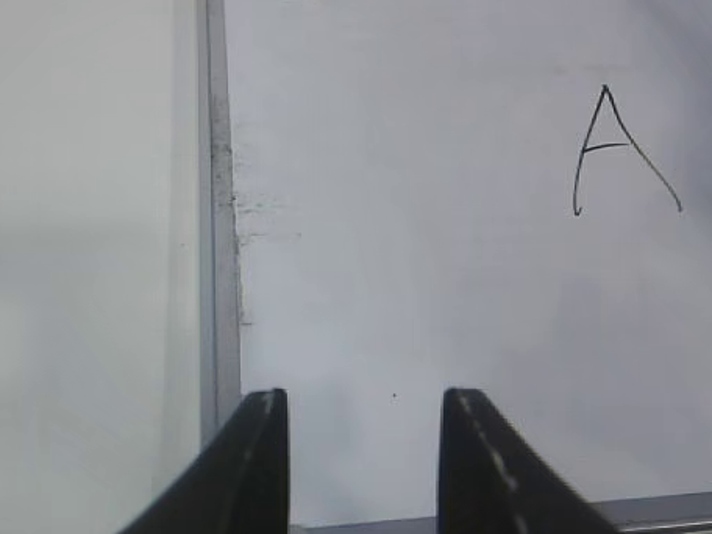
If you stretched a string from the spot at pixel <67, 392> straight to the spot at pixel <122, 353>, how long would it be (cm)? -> That's roughly 2.7 centimetres.
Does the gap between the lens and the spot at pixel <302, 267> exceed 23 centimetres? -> Yes.
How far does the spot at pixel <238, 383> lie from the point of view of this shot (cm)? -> Estimated at 33.8 centimetres.
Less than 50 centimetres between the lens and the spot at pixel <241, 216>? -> Yes.
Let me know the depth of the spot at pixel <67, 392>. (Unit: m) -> The camera is 0.330 metres from the spot at pixel <67, 392>.
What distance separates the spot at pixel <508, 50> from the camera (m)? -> Close to 0.496 metres.
